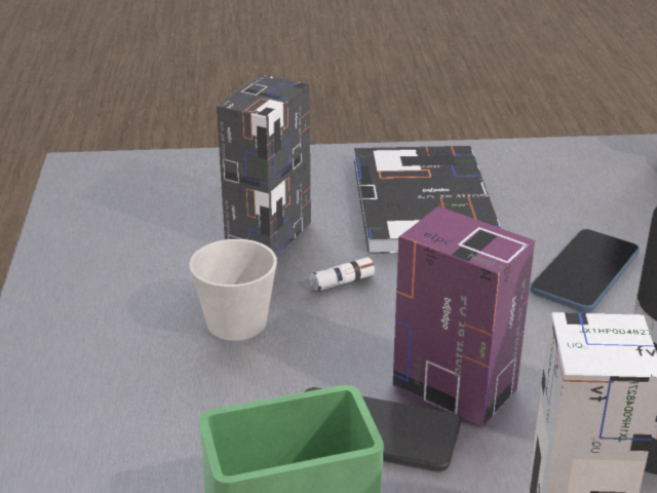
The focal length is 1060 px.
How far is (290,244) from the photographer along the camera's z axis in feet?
4.074

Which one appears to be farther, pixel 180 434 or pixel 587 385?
pixel 180 434

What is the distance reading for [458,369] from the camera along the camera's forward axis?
959 mm

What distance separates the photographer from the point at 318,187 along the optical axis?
1359 mm

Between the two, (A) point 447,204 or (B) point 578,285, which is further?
(A) point 447,204

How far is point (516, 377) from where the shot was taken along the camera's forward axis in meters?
1.005

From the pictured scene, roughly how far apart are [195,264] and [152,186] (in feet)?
1.018

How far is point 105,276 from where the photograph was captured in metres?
1.186

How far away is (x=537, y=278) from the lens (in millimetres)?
1166

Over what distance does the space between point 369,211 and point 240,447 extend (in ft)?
1.486

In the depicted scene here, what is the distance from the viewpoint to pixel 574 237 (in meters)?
1.240

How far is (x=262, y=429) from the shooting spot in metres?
0.882

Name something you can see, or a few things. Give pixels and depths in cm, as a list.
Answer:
- battery (342, 274): 115.9 cm
- phone (585, 270): 118.0 cm
- box (266, 161): 114.3 cm

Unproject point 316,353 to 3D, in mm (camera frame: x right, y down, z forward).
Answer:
(-12, 108, 1067)

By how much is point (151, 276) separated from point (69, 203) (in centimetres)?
20.5

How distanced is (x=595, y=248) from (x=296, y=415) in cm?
49.7

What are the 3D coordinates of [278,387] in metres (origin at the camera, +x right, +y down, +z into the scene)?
(-0.048, 0.136, 1.022)
